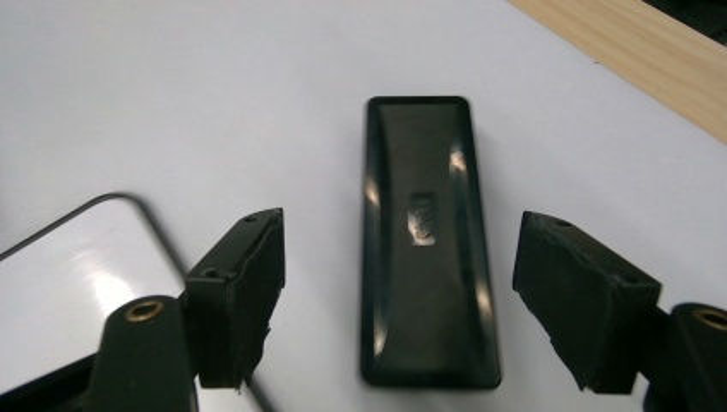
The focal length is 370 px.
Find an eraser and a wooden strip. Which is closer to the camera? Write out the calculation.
Eraser: pixel (429, 258), depth ≈ 14.0 cm
Wooden strip: pixel (633, 52), depth ≈ 21.7 cm
Comparison: 14.0 < 21.7
Closer: eraser
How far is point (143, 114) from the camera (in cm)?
21.4
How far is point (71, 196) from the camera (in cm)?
19.3
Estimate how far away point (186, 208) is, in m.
0.186
